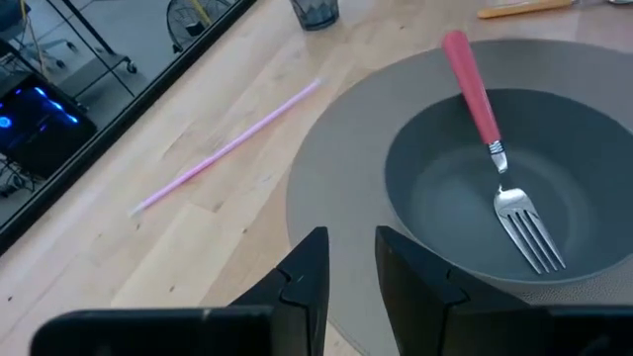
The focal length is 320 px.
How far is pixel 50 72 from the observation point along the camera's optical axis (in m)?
3.189

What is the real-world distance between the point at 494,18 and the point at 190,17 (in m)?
1.734

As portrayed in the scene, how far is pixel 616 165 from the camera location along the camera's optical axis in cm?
20.0

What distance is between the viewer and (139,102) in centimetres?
50.3

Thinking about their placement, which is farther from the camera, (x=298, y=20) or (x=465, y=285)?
(x=298, y=20)

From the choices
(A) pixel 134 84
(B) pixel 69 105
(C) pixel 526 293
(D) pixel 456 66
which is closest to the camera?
(C) pixel 526 293

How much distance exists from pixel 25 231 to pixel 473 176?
53.9 cm

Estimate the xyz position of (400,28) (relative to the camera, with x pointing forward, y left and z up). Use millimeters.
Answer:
(447, -113, 215)

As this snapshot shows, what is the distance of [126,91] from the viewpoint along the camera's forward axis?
2610mm

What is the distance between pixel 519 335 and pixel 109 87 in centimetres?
336.3

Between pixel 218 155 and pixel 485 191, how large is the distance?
0.292 m

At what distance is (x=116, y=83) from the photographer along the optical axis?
108.21 inches

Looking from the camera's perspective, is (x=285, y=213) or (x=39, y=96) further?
(x=39, y=96)

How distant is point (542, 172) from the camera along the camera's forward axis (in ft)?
0.828

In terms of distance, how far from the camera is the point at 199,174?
1.255ft

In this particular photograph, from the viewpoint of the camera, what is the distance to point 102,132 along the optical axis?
1.568 ft

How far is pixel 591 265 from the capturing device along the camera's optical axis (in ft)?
0.674

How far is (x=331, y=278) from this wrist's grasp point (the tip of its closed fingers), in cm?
16.2

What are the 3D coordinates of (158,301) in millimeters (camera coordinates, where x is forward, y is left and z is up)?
(293, 148, -110)

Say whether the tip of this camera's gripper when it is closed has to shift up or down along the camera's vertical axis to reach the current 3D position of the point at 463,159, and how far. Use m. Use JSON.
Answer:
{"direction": "up", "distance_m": 0.038}

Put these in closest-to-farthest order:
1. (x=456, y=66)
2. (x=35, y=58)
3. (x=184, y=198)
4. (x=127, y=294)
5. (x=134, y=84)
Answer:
(x=456, y=66)
(x=127, y=294)
(x=184, y=198)
(x=134, y=84)
(x=35, y=58)

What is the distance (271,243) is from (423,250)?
0.227 metres

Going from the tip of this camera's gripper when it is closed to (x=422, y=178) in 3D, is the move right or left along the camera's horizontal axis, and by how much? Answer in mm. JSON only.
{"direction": "right", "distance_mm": 79}

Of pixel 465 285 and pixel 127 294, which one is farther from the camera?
pixel 127 294

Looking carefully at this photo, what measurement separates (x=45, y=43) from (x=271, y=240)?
14.149 feet

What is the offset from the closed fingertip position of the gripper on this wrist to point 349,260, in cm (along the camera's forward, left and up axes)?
(15.5, -1.5, -4.6)

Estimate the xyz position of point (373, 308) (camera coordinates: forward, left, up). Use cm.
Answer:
(23.7, -4.0, -9.4)
